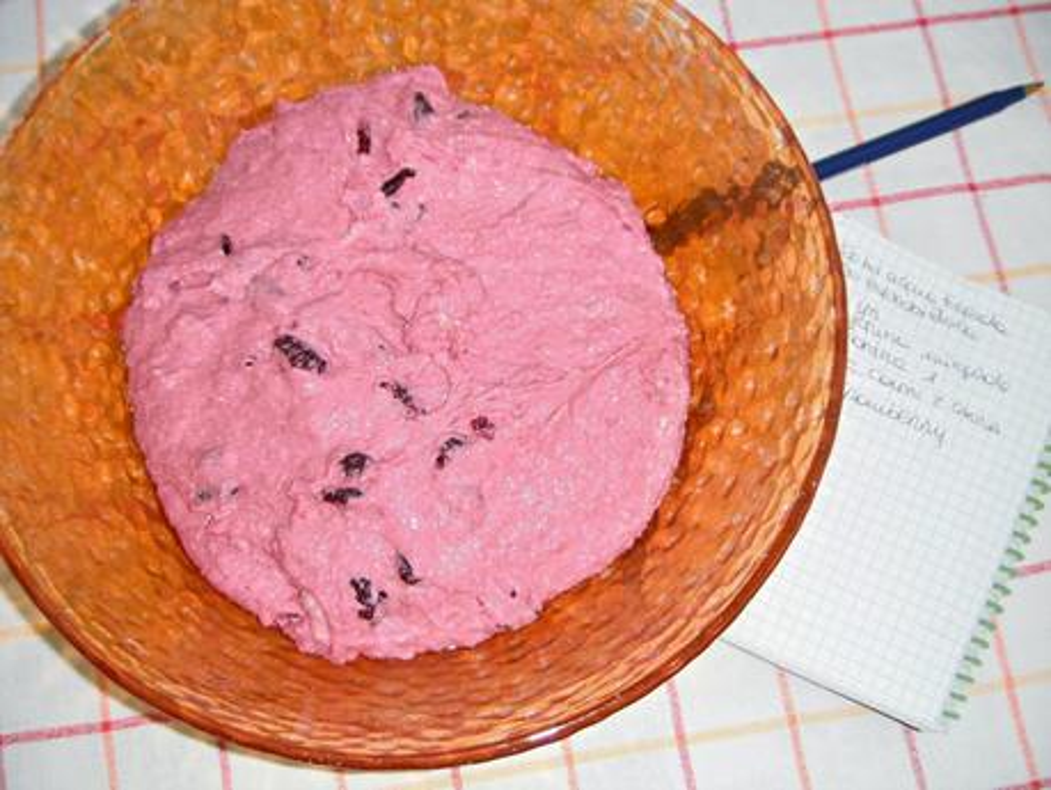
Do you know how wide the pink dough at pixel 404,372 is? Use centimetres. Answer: The pink dough at pixel 404,372: about 18.5 cm.
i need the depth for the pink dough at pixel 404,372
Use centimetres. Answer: Roughly 50.4 cm from the viewpoint.
